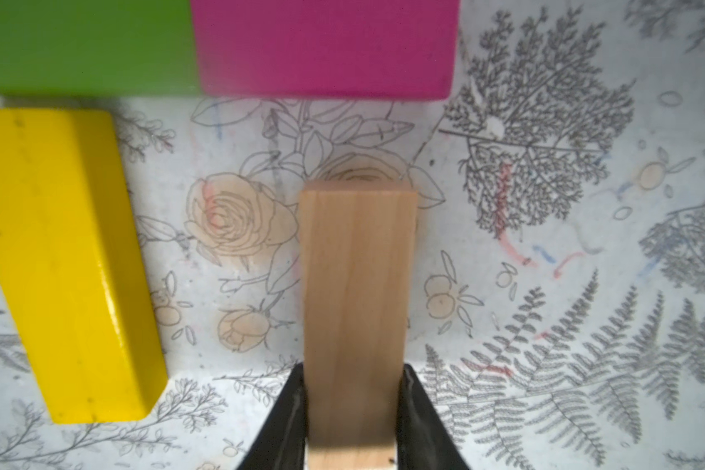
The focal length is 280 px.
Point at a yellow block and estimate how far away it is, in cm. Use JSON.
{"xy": [38, 160], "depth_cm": 7.0}
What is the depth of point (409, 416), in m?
0.075
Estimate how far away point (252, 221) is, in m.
0.090
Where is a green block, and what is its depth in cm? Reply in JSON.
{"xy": [58, 32], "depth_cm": 6.0}
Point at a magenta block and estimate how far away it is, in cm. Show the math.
Pixel: (307, 34)
Edges: (195, 35), (456, 35)
Span in pixels = 456 − 195 = 261 px
Actual span ≈ 5.9 cm
Depth = focal length × actual span ÷ span in pixels = 280 × 5.9 ÷ 261 = 6.3 cm
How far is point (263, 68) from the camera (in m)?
0.065
